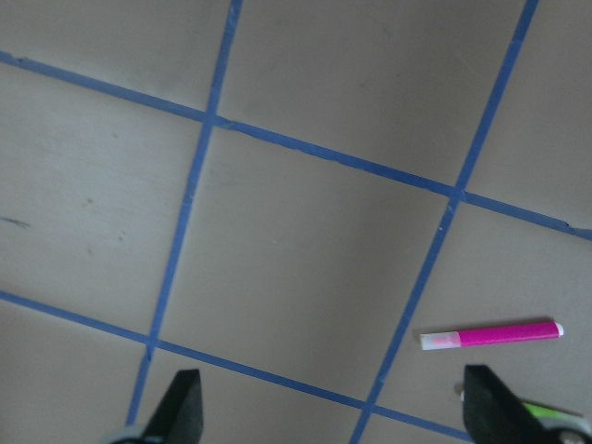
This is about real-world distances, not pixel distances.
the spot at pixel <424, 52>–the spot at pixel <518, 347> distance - 29.8 cm
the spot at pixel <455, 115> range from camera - 38.2 cm
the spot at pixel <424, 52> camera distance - 37.2 cm
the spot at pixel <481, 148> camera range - 38.7 cm
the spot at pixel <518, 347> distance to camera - 42.9 cm
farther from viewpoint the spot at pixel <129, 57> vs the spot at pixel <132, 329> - the spot at pixel <132, 329>
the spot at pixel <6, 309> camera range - 46.1 cm
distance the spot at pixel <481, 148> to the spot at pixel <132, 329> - 38.8 cm
